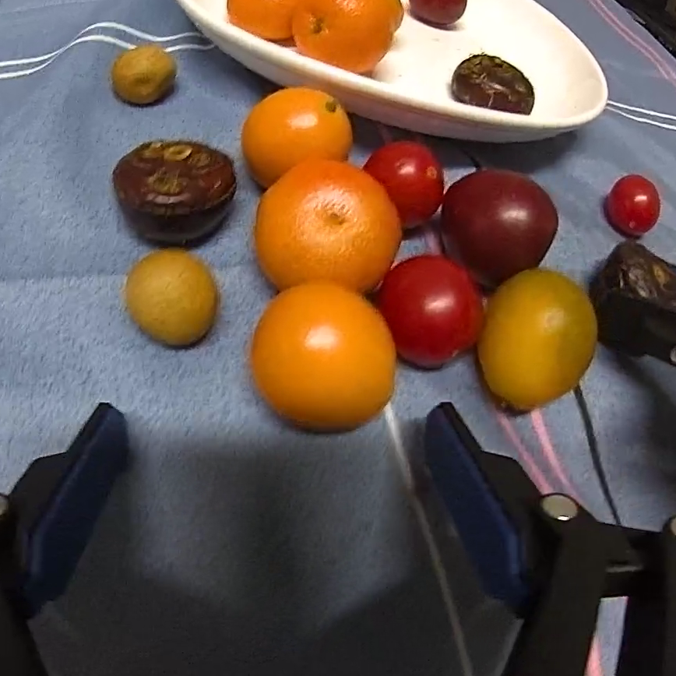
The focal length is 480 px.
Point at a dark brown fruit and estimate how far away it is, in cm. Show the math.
Location: (174, 188)
Opposite edges: (114, 191), (235, 191)
Size in the image = 235 - 114 = 121 px
Real size ≈ 3.8 cm
Depth = focal length × real size / size in the image = 480 × 3.8 / 121 = 15.1 cm
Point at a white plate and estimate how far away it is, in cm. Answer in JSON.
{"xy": [504, 23], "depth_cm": 27.1}
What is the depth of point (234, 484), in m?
0.115
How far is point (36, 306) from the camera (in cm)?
13.5
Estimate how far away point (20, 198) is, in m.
0.156
